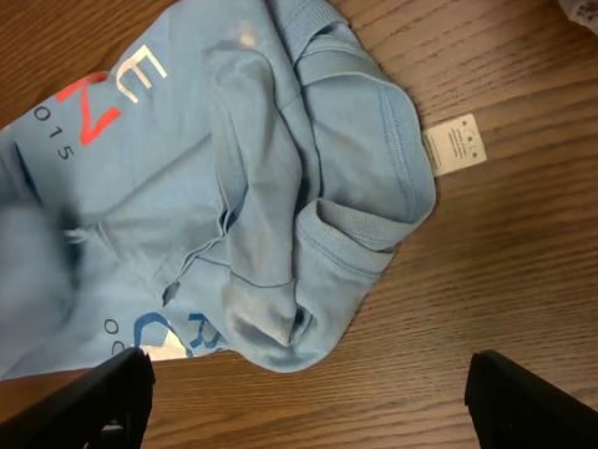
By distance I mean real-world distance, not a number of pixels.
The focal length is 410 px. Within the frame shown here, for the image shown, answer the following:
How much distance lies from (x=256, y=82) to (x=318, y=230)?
0.085 meters

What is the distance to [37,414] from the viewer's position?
0.063 metres

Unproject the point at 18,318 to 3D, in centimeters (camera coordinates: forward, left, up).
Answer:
(33.0, 22.7, -7.6)

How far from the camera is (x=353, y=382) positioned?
0.269 meters

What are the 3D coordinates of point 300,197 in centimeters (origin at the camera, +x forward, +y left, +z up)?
(23.1, -0.1, 1.5)

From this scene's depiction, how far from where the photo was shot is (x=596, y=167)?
0.629ft

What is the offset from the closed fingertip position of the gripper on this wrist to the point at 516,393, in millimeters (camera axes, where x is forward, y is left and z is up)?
(-22, -38, 3)

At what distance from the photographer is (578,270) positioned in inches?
8.04

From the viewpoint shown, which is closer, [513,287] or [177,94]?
[513,287]

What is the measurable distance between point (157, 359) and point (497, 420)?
300 millimetres

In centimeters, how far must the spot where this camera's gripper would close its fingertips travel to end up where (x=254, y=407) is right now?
23.8

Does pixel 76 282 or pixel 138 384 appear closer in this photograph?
pixel 138 384

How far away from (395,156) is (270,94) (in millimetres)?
76

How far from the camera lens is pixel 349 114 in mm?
227

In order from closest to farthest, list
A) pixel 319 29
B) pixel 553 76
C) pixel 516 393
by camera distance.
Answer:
pixel 516 393 → pixel 553 76 → pixel 319 29

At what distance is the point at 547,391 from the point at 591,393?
0.197 m

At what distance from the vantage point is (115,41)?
0.280m

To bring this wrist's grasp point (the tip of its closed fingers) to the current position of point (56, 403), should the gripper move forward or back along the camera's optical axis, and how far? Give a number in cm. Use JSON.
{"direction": "back", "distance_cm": 2.8}

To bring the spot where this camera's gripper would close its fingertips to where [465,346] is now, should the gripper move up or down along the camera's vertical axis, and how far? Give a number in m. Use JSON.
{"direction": "down", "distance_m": 0.037}

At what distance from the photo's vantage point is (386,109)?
0.712 feet

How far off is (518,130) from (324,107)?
104mm

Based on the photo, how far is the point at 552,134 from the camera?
19.6 cm

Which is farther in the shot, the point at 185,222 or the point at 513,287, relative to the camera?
the point at 185,222

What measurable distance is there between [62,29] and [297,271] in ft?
0.819

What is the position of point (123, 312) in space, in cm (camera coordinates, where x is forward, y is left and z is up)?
(33.3, 14.3, -7.2)

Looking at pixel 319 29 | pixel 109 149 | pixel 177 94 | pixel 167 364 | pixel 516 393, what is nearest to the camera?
pixel 516 393

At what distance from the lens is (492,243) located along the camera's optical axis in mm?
217
